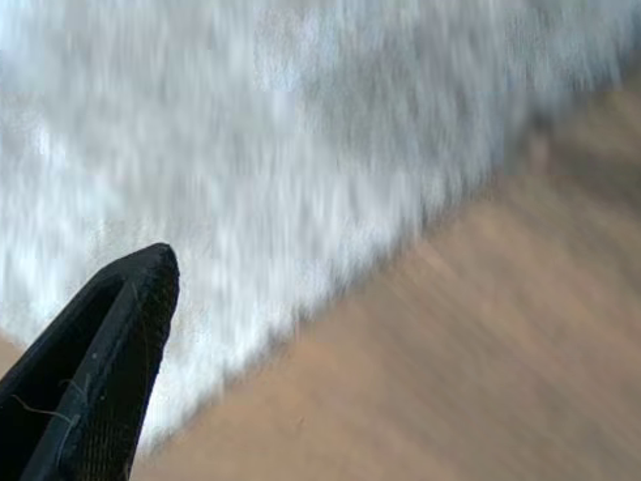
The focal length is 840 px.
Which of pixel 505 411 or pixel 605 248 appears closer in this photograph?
pixel 605 248

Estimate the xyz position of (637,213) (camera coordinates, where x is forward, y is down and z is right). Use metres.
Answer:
(0.151, -0.005, 0.059)

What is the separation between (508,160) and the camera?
158 mm

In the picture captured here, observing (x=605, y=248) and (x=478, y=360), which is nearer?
(x=605, y=248)

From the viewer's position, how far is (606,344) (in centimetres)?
17.2

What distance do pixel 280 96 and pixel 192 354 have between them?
10.7 cm

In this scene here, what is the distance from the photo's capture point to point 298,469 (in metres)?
0.267

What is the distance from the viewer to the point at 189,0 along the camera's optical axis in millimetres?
165

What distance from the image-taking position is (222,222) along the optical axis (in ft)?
0.665

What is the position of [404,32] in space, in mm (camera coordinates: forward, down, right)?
(145, -35, 14)

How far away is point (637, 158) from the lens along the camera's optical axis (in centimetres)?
14.5

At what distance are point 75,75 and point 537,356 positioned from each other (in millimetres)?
120

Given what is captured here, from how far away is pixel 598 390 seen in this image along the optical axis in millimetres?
181

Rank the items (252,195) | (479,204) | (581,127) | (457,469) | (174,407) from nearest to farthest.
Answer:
1. (581,127)
2. (479,204)
3. (252,195)
4. (457,469)
5. (174,407)

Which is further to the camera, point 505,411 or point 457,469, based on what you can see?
point 457,469

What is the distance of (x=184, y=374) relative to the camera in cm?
26.0

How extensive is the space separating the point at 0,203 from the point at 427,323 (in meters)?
0.126

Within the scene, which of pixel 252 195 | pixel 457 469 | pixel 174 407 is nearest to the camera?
pixel 252 195

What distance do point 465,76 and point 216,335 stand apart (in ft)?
0.395

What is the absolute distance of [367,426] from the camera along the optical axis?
23.4 cm

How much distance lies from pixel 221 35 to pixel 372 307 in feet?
0.237

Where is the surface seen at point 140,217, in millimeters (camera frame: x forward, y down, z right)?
(216, -5, -44)

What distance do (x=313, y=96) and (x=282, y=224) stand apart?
0.129 feet
